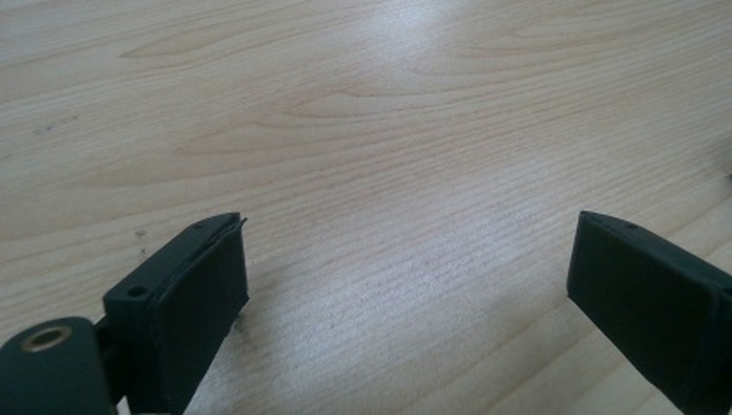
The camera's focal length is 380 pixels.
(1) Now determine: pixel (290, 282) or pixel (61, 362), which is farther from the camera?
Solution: Pixel (290, 282).
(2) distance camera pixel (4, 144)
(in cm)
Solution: 12.7 cm.
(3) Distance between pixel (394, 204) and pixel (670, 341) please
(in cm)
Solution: 7.7 cm.
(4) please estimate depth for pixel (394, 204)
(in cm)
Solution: 12.4 cm.
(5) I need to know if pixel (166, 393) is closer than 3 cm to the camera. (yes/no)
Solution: No.
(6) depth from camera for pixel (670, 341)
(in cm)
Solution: 6.6 cm.
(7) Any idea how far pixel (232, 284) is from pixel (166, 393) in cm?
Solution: 2.6 cm.
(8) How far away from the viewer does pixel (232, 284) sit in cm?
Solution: 8.4 cm.
